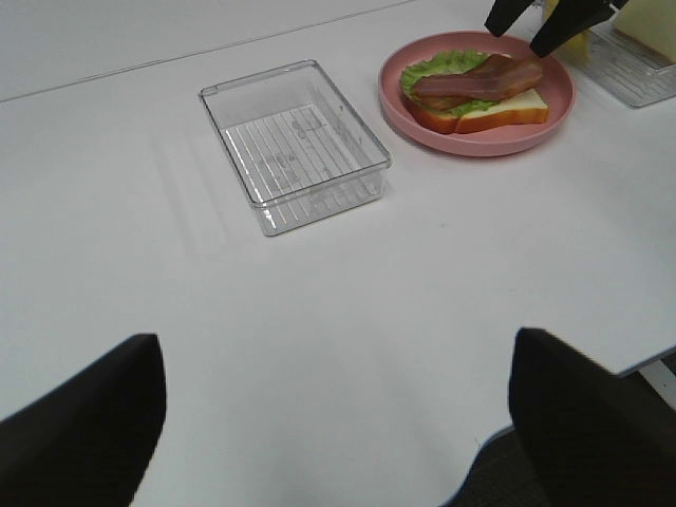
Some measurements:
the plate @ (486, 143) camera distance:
52 cm
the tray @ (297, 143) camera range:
56 cm
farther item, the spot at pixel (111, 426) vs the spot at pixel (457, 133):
the spot at pixel (457, 133)
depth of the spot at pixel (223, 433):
36 cm
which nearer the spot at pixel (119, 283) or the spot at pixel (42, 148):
the spot at pixel (119, 283)
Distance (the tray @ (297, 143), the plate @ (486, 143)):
20 cm
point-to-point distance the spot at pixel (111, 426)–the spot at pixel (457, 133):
51 cm
